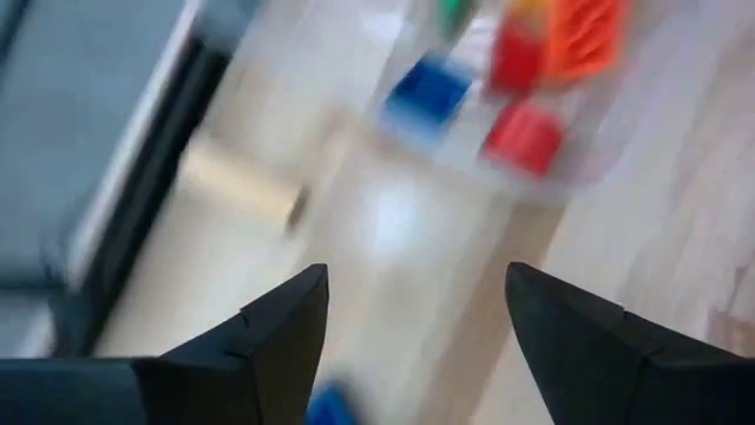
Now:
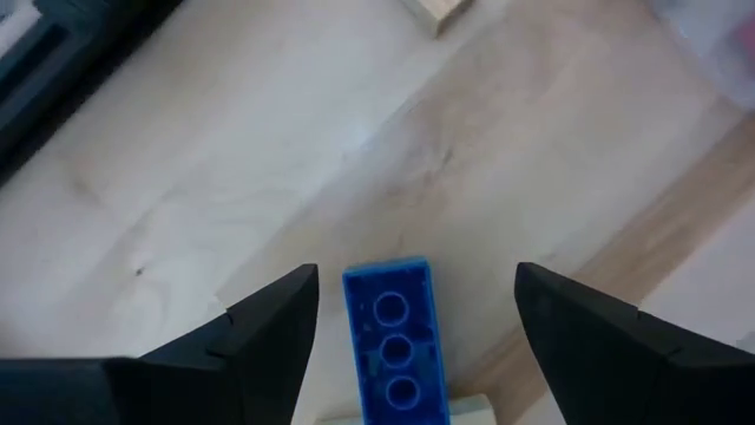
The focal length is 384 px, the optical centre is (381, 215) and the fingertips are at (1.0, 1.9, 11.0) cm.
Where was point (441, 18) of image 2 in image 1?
[286, 220]
